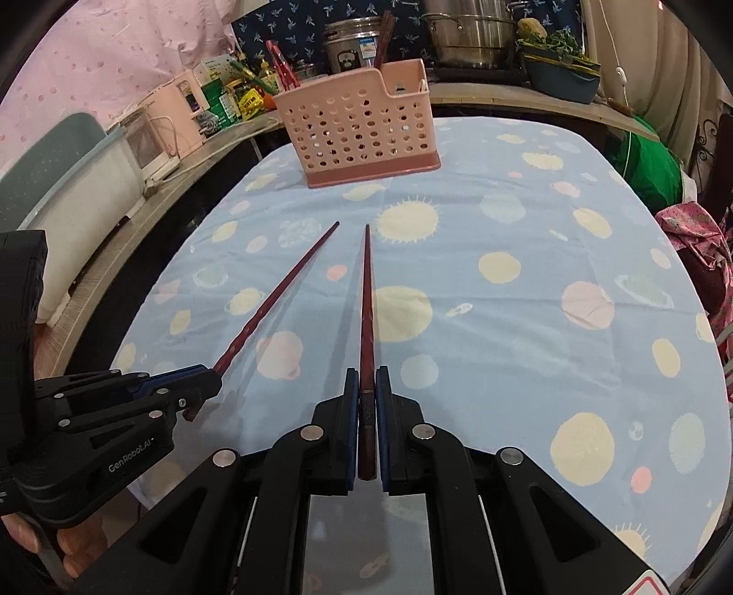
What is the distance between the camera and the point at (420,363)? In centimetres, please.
18 cm.

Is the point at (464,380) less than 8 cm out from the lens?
no

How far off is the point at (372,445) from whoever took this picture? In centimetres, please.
It's roughly 11 cm from the lens.

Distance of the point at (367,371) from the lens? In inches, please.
5 in from the camera.

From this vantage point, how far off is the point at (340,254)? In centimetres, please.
26 cm from the camera.

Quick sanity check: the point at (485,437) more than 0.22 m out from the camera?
no

